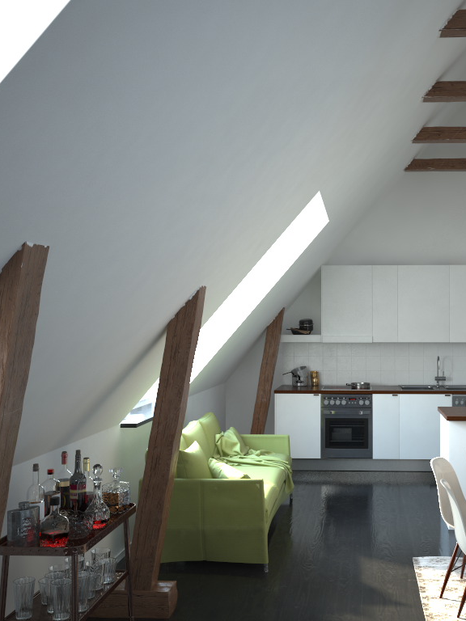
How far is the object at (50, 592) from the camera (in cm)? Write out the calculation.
Edges: (62, 571), (48, 612)
True size: about 18.9 cm
Apparent size = sqrt((62 - 48)^2 + (612 - 571)^2) = 43 px
Focal length: about 720 px
Distance from the camera = focal length * true size / apparent size = 720 * 18.9 / 43 = 316.5 cm
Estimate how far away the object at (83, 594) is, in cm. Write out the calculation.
Edges: (83, 570), (82, 613)
True size: about 18.5 cm
Apparent size = sqrt((83 - 82)^2 + (613 - 570)^2) = 43 px
Distance from the camera = focal length * true size / apparent size = 720 * 18.5 / 43 = 309.8 cm
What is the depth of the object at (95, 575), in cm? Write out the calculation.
Edges: (95, 560), (93, 591)
True size: about 14.7 cm
Apparent size = sqrt((95 - 93)^2 + (591 - 560)^2) = 31 px
Distance from the camera = focal length * true size / apparent size = 720 * 14.7 / 31 = 341.4 cm
